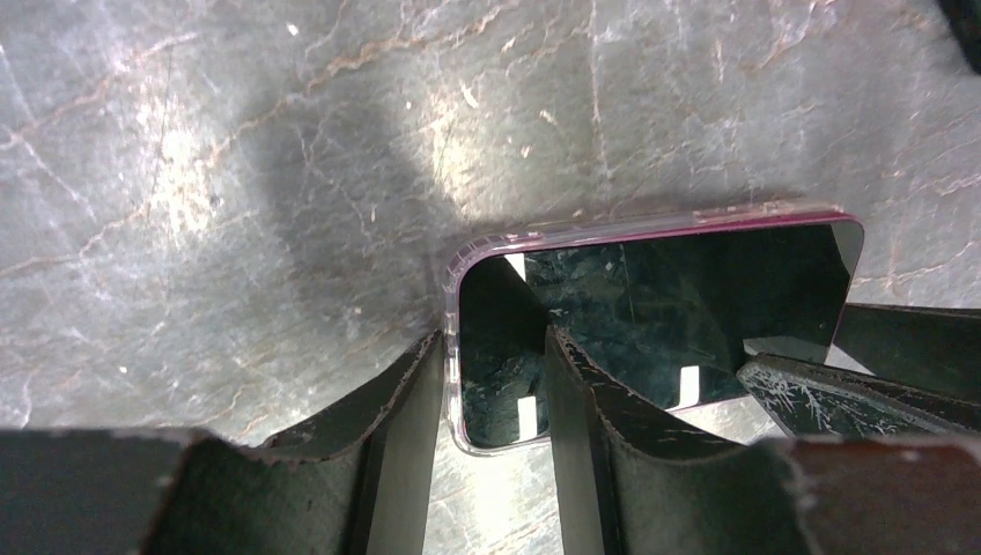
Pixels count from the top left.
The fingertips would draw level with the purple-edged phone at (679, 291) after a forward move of 0.02 meters.
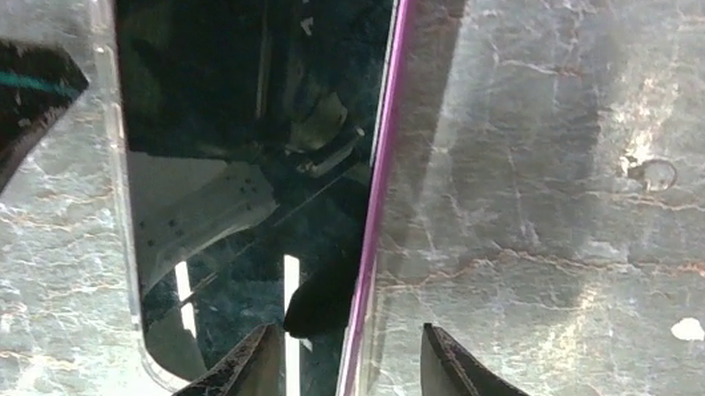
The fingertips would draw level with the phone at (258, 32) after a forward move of 0.05 meters.
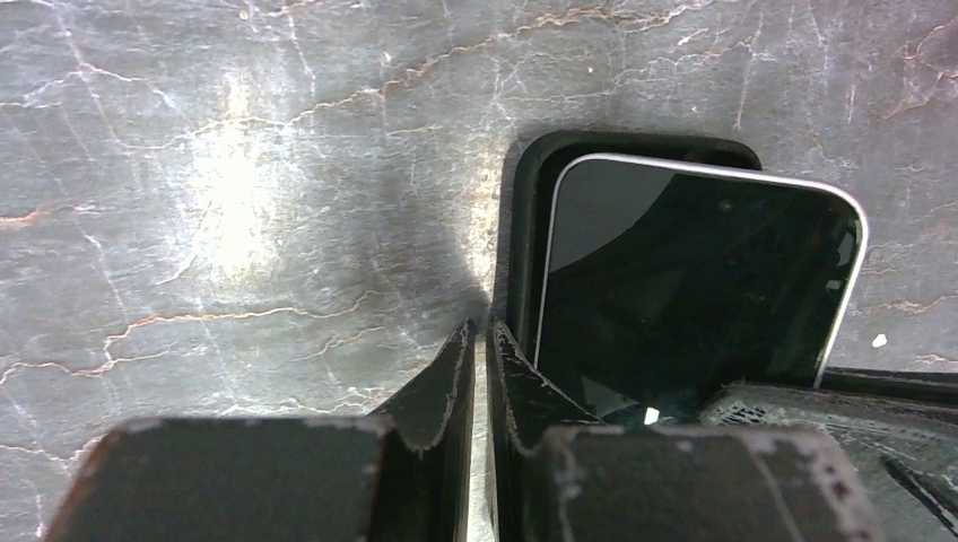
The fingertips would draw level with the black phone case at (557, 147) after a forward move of 0.03 meters.
